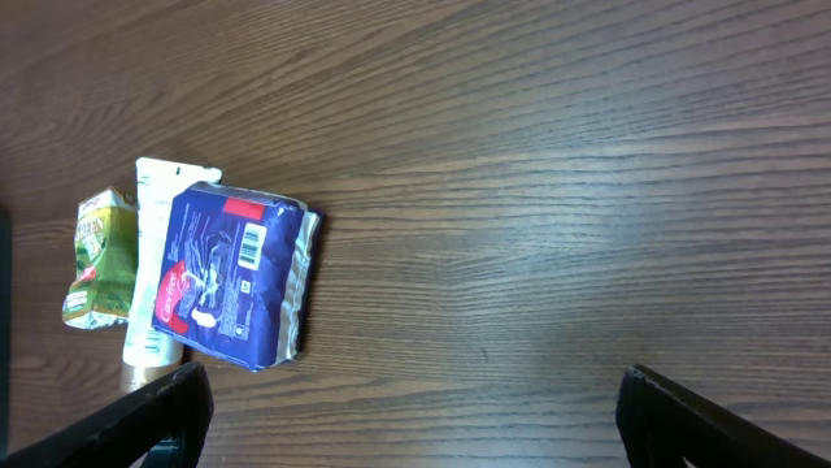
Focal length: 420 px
Which object has the greater depth, the green packet or the purple pack?
Answer:
the green packet
Set the gripper width for the purple pack: how wide is it? Use cm.
Answer:
12.4 cm
How long would a straight line from the purple pack at pixel column 243, row 232 to the green packet at pixel column 96, row 303 be? Use cm.
Answer:
18.5 cm
